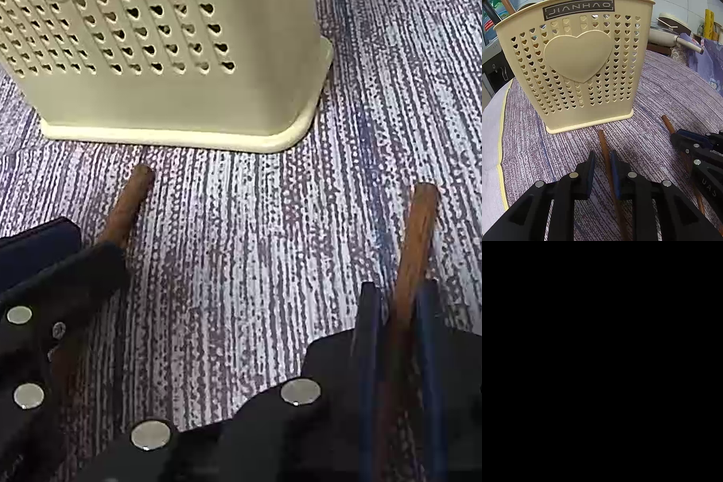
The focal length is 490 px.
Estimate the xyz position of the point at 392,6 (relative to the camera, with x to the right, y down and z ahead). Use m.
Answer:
(0.064, -0.105, 0.193)

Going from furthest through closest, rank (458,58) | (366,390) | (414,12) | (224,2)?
(414,12) → (458,58) → (224,2) → (366,390)

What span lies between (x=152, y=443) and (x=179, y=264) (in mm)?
85

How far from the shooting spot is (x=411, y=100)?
0.161m

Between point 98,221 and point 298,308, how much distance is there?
0.085m

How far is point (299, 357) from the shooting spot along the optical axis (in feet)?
0.426

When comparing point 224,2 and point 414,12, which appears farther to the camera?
point 414,12

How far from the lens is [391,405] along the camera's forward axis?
0.374 feet

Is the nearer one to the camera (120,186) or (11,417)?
(11,417)

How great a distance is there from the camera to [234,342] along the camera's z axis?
0.453 ft

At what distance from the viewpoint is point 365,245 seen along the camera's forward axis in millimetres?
139

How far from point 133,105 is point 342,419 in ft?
0.452

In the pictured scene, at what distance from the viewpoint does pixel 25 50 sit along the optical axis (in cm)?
16.9

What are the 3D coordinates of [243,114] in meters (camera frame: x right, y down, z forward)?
(0.000, -0.042, 0.160)

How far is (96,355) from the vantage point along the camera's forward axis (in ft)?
0.494

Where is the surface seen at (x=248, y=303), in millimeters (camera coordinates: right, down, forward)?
(2, 18, 143)

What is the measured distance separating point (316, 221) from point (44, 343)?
0.288 ft

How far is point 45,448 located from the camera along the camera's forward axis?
3.30 inches

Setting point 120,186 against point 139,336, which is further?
point 120,186

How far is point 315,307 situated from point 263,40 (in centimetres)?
7.8

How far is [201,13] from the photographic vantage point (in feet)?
0.412

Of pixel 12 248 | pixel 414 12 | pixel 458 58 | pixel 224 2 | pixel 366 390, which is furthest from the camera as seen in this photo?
pixel 414 12

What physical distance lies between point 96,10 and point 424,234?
0.397 feet
